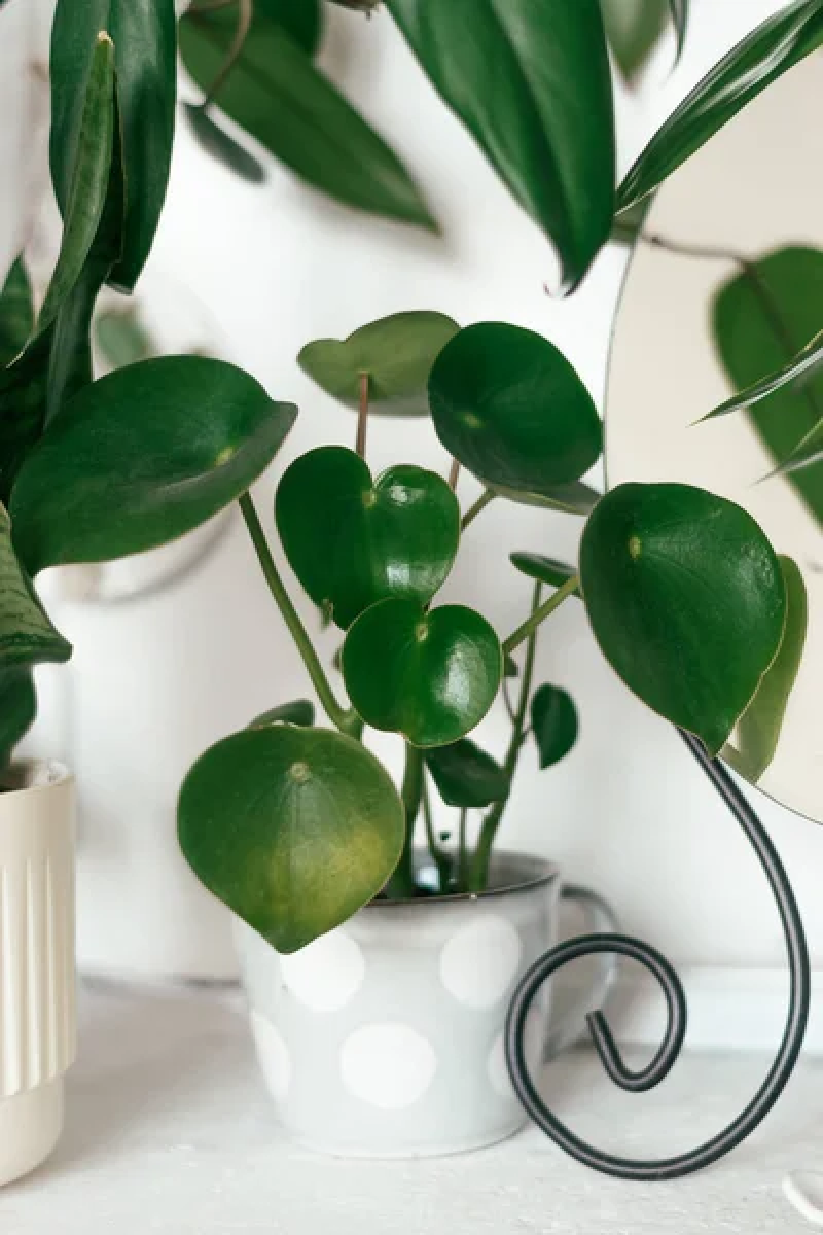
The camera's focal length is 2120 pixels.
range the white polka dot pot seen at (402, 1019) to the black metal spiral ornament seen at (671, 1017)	9 centimeters
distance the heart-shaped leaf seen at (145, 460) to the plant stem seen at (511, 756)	18 centimeters
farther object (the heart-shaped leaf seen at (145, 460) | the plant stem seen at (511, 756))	the plant stem
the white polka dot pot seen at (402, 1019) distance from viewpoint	68 centimeters
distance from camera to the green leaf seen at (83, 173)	63 centimeters
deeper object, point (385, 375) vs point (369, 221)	point (369, 221)
